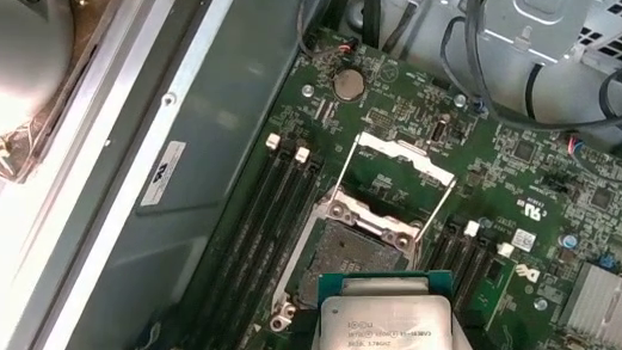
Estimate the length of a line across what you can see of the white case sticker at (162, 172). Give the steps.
Physical size ≈ 3.1 cm
Edge pixels: (146, 206), (178, 141)
Size in pixels = √((178 − 146)² + (206 − 141)²) = 72 px
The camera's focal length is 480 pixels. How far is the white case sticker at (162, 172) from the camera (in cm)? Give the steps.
Distance = focal length × physical size ÷ size in pixels = 480 × 3.1 ÷ 72 = 20.7 cm
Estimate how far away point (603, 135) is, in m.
0.320
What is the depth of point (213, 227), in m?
0.308
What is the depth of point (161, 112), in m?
0.165
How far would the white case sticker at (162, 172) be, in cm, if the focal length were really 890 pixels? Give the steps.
Distance = focal length × physical size ÷ size in pixels = 890 × 3.1 ÷ 72 = 38.3 cm
